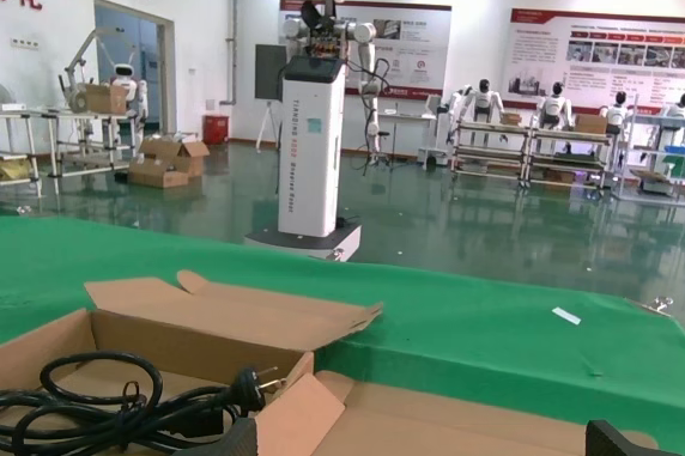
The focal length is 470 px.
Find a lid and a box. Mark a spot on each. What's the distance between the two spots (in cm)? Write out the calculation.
Lid: pixel (265, 320), depth ≈ 55.3 cm
Box: pixel (102, 98), depth ≈ 452.7 cm
Difference across the image ≈ 299.0 cm
Depth difference = 452.7 − 55.3 = 397.4 cm
Distance = √(difference across the image² + depth difference²) = √(299.0² + 397.4²) = 497.3 cm
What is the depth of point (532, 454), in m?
0.396
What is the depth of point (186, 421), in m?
0.373
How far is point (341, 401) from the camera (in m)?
0.446
